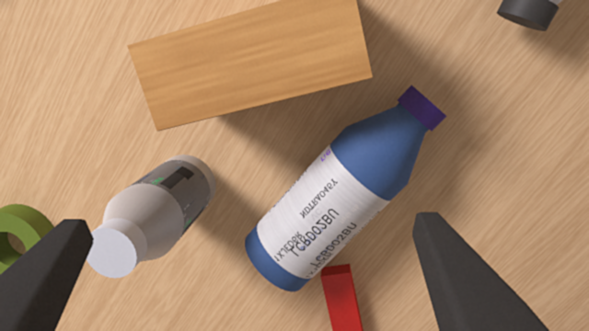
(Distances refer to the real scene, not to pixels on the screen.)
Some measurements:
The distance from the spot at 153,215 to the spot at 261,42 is 12 cm.
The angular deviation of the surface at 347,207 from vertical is 82°.
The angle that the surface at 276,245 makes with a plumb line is 64°.
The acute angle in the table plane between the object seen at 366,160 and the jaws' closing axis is 49°.
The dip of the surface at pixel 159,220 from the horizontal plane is 65°.
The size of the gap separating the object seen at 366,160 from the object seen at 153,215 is 4 cm.
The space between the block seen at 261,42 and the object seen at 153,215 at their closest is 4 cm.
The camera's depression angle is 72°.
